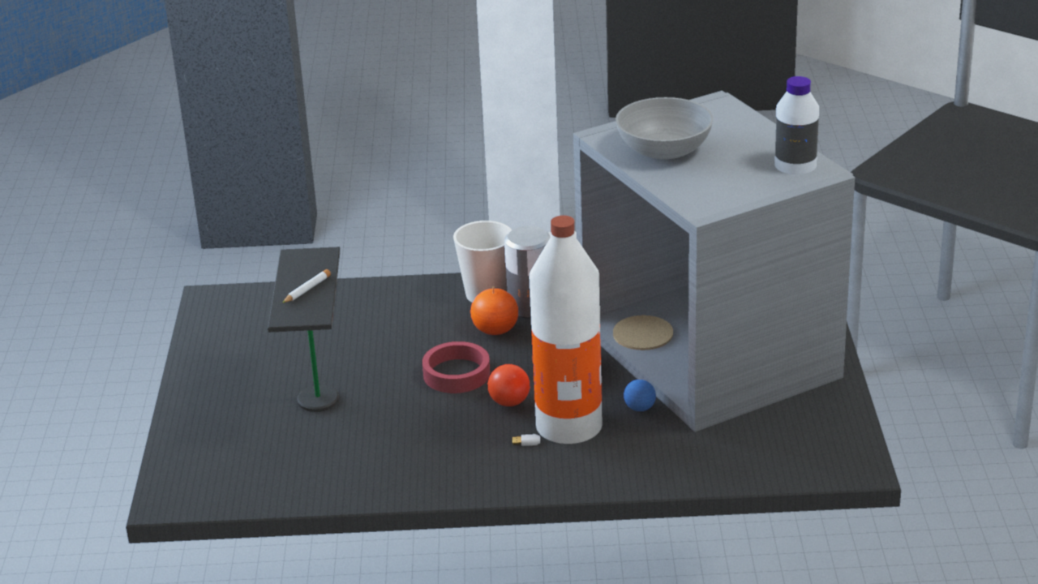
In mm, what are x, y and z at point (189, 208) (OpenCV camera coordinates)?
(-790, -199, 4537)

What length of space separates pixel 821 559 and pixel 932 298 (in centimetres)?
92.0

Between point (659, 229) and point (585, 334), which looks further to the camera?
point (659, 229)

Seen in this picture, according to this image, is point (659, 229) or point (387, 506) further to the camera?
point (659, 229)

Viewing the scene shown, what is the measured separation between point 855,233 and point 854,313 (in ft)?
0.60

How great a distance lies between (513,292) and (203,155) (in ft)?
5.52

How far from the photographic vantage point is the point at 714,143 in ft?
8.30

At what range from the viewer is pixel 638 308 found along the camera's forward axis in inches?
107.72

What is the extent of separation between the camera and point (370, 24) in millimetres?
5434

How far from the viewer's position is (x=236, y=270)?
14.043ft

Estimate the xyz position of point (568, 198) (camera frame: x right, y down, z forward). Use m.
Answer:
(0.119, -0.223, 4.505)

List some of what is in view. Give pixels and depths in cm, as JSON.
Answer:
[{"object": "coaster", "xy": [642, 332], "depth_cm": 267.3}]

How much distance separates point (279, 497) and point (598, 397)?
0.43 m

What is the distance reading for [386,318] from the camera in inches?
109.17

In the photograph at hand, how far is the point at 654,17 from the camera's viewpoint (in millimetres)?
4715

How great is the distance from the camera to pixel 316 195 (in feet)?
14.99

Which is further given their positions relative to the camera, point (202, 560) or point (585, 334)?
point (202, 560)

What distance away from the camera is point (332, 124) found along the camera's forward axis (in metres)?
4.89
